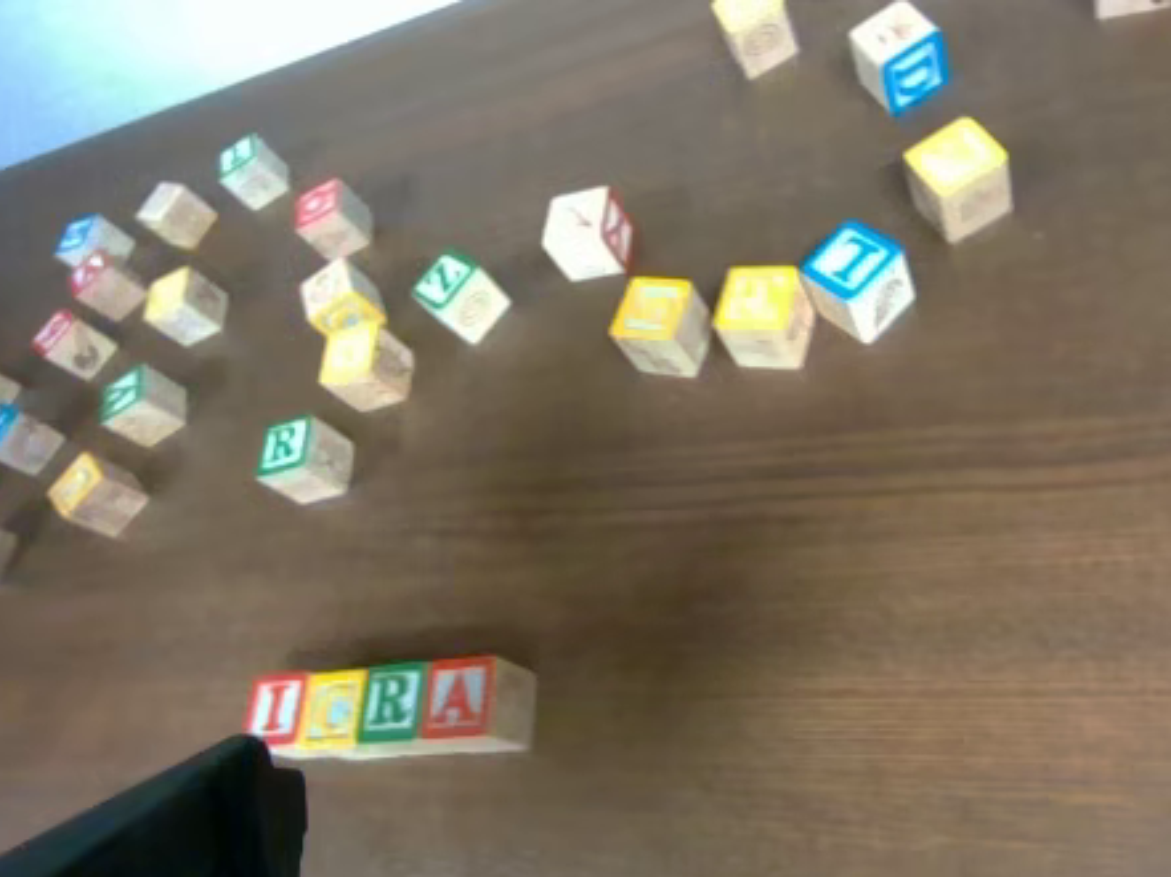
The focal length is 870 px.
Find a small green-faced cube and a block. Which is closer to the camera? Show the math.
Small green-faced cube: at (458, 291), depth ≈ 42.8 cm
Block: at (858, 283), depth ≈ 33.7 cm
Comparison: 33.7 < 42.8
Closer: block
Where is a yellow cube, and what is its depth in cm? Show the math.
Position in the image: (959, 160)
Edges: (936, 135), (988, 224)
Size in pixels = √((988 - 936)² + (224 - 135)²) = 103 px
Actual size ≈ 4.3 cm
Depth = focal length × actual size / size in pixels = 870 × 4.3 / 103 = 36.3 cm
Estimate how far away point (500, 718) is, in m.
0.323
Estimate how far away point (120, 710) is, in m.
0.432
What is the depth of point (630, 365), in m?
0.403
